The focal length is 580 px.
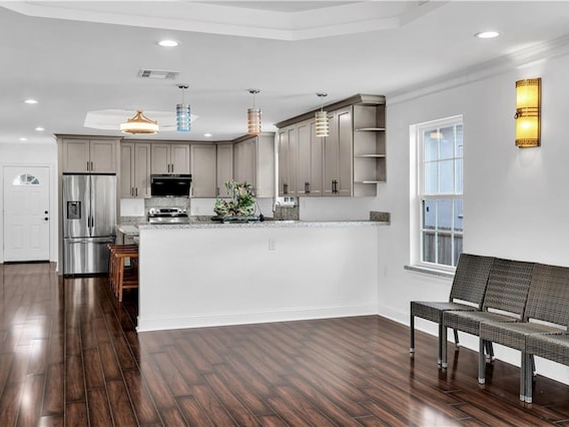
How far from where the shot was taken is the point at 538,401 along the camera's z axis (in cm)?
376

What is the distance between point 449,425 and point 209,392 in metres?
1.54

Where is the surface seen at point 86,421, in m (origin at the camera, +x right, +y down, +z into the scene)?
(-1.15, 1.20, 3.35)

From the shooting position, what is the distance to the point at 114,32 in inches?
153

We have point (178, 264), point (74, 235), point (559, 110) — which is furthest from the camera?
point (74, 235)

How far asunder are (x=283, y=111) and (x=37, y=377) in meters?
4.35

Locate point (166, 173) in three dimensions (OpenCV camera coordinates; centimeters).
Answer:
(-216, -73, 1062)

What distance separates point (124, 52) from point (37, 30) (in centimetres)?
71

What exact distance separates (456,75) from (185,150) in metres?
6.46

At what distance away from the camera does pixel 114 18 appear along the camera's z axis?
369 cm

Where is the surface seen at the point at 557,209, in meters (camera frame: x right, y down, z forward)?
(1.98, -0.03, 4.25)

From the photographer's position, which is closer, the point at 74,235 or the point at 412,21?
the point at 412,21

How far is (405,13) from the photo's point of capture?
12.5 feet

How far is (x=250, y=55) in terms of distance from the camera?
4539mm

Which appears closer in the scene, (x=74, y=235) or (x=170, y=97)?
(x=170, y=97)

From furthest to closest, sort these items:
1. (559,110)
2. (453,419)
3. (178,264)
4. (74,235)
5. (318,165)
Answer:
(74,235), (318,165), (178,264), (559,110), (453,419)

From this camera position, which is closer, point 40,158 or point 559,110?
point 559,110

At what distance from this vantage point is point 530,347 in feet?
11.8

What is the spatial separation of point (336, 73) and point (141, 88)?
6.46 ft

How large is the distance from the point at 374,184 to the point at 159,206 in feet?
17.9

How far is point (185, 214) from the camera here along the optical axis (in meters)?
11.0

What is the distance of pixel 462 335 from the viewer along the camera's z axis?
5205 mm

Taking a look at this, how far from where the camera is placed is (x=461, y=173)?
542 cm
